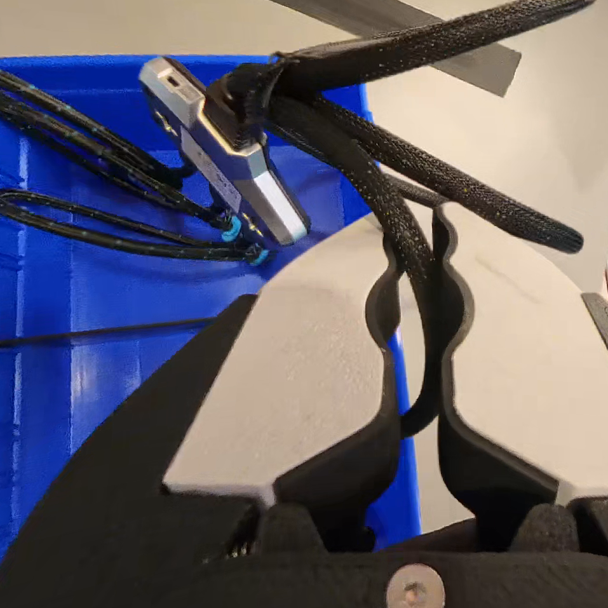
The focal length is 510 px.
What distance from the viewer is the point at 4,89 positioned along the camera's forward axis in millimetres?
284

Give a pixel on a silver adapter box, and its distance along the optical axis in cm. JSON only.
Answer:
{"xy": [225, 155], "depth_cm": 16.4}

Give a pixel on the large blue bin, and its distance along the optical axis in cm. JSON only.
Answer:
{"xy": [14, 392], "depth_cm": 33.0}

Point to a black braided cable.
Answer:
[410, 260]

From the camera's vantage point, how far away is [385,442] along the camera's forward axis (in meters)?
0.08

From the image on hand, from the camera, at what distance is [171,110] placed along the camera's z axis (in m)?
0.19

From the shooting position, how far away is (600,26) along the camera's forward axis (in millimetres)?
390

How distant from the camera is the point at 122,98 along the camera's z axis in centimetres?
32.1

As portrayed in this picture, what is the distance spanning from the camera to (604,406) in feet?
0.22

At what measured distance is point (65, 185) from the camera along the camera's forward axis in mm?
368

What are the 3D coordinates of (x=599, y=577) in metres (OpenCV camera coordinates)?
(0.030, 0.027, 0.049)

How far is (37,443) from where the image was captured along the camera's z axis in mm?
346
